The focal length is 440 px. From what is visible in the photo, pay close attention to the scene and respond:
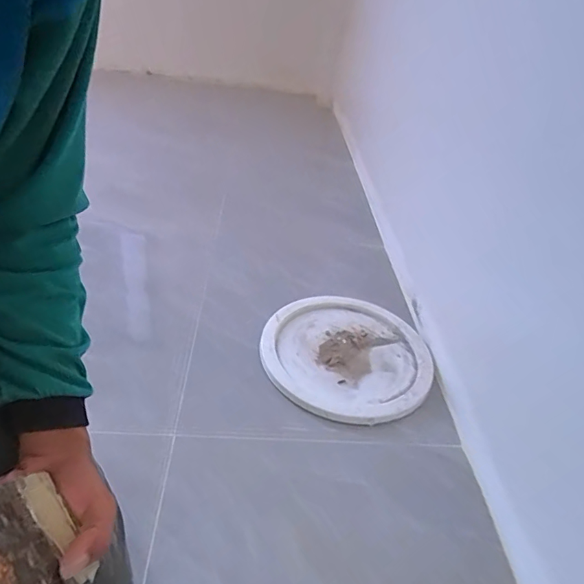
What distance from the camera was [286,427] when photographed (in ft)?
2.08

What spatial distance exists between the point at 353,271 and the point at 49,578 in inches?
31.97

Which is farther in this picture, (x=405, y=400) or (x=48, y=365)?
(x=405, y=400)

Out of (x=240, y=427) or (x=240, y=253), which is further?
(x=240, y=253)

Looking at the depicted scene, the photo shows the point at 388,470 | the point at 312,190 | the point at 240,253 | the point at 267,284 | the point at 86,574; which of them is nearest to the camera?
the point at 86,574

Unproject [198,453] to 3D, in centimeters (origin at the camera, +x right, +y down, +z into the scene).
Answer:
(-12.6, 21.6, 58.8)

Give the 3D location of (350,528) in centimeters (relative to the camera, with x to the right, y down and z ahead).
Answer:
(7.1, 28.7, 53.3)

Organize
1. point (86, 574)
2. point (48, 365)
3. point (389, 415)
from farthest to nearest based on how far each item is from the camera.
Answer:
point (389, 415), point (48, 365), point (86, 574)

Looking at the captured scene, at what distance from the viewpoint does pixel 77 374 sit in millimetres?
380

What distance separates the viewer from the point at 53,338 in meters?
0.37

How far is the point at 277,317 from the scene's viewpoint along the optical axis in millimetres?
813

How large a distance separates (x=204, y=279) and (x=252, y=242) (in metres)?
0.22

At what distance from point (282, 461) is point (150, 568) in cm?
19.5

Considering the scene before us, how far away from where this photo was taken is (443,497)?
0.56m

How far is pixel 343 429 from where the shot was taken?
63.8cm

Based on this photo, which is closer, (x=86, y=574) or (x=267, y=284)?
(x=86, y=574)

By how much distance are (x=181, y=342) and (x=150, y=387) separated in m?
0.11

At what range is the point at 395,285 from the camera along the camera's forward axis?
3.188ft

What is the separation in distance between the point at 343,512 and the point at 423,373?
281 mm

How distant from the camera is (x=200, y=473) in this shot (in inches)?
22.36

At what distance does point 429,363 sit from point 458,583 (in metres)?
0.34

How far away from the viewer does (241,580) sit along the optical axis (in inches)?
18.72

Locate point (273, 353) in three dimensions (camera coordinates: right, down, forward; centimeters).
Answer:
(-3.1, 10.4, 74.2)
